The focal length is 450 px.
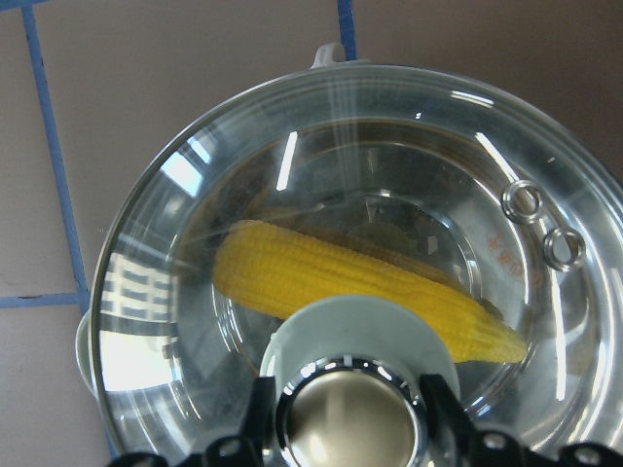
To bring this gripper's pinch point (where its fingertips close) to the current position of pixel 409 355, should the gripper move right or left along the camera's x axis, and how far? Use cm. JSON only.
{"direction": "right", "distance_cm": 2.2}

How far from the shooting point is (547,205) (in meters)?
0.201

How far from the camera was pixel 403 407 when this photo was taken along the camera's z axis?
14.4 centimetres

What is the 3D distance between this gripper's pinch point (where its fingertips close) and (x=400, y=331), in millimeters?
31

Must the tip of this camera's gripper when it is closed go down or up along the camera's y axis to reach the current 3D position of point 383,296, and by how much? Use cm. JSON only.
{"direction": "up", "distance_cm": 2.5}

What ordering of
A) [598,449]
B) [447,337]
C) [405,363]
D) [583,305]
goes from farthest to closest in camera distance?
[447,337] > [583,305] > [405,363] > [598,449]

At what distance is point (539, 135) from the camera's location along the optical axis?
0.618ft

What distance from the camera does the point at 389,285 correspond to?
0.795 feet

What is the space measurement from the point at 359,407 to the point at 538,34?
26.4 centimetres

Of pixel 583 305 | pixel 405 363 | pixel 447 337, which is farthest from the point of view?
pixel 447 337

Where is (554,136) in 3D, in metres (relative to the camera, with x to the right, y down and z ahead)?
(0.099, -0.039, 0.187)

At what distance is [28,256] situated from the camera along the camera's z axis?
0.378 meters

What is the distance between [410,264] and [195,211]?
0.395 feet

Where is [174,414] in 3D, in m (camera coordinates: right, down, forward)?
(-0.074, 0.095, 0.232)

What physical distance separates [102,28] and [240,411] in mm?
289

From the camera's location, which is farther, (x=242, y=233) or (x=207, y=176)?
(x=242, y=233)

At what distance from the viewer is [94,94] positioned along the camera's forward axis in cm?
34.3

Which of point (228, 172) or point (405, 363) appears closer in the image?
point (405, 363)

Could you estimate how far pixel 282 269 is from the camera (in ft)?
0.803

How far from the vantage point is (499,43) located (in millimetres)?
291

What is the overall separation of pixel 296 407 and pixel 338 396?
1.4 centimetres

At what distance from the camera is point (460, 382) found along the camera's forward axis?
10.29 inches

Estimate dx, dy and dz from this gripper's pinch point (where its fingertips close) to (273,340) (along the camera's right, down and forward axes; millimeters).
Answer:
(-28, -17, 19)

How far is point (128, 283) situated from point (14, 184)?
0.230m

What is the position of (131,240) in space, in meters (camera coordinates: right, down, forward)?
(-0.086, 0.005, 0.209)

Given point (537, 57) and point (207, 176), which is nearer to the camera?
point (207, 176)

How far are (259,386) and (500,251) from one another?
0.147 metres
